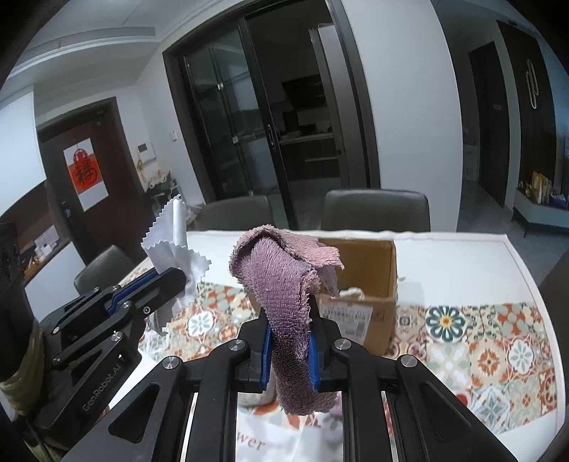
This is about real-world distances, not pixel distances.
A straight line from pixel (149, 210) to pixel (301, 64) would be 3.00 m long.
From where the picture was taken, pixel (343, 92) is about 1.20 m away.
The estimated depth of pixel (301, 64) from the camera is 2.55 m.
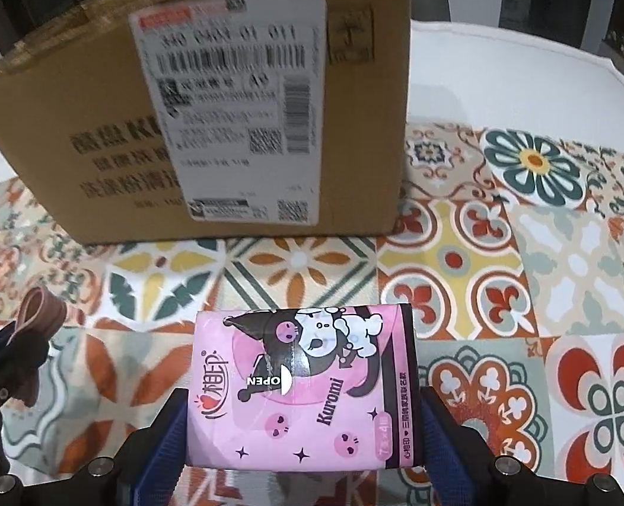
A straight line from pixel (107, 286) to pixel (369, 53) would be 0.21 m long.
From where the picture was taken, pixel (369, 53) is about 0.12 m away.
The estimated depth of pixel (22, 198) from the camera is 0.30 m.
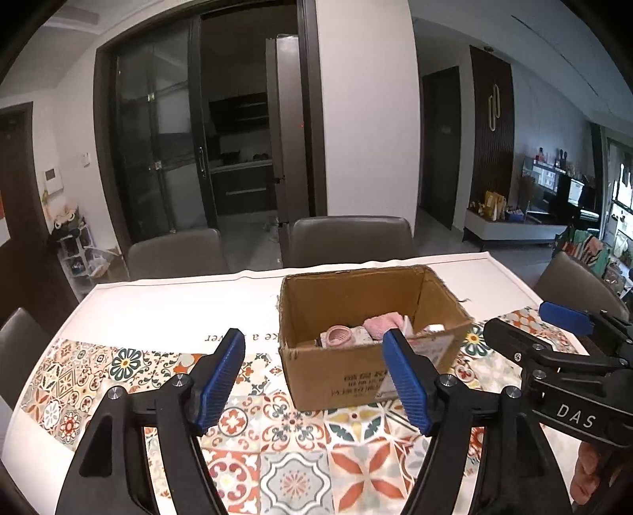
A straight line from pixel (372, 128) to pixel (445, 278) would be 1.01 m long.
From where the picture was taken, pixel (445, 278) is about 0.59 m away.
The estimated depth of pixel (215, 281) from the camera is 0.63 m.
